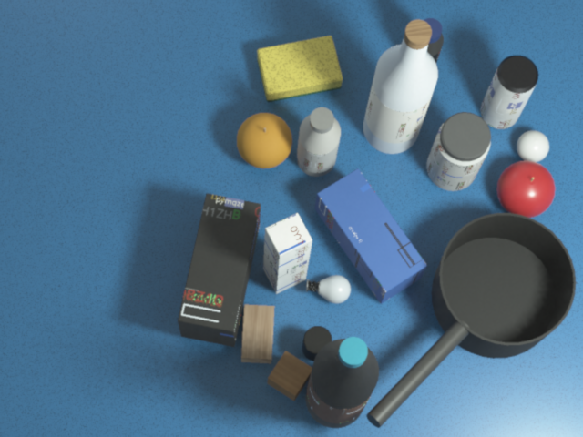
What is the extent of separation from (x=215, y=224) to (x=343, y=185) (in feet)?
0.58

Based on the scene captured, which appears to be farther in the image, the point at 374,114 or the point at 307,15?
the point at 307,15

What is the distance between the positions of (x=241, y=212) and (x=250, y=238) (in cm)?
3.6

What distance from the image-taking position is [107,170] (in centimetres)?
175.2

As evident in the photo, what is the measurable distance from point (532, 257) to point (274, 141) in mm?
373

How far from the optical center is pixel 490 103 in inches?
68.22

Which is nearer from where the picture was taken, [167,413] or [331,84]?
[167,413]

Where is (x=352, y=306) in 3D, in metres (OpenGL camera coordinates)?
(0.080, -0.114, -1.708)

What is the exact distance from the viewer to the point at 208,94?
179.0cm

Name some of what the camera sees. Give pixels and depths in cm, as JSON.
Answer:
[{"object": "can", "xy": [509, 91], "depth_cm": 166.5}, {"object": "bottle", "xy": [318, 142], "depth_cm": 165.3}]

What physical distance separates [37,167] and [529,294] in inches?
26.47

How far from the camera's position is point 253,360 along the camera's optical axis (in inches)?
65.54

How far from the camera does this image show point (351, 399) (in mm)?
1475

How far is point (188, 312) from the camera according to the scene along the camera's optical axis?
5.261 ft

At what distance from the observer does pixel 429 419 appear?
5.469 ft

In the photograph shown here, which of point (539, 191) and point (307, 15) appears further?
point (307, 15)

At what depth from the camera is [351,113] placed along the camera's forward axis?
1788 mm

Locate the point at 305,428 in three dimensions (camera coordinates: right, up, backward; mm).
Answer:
(18, -265, -1659)
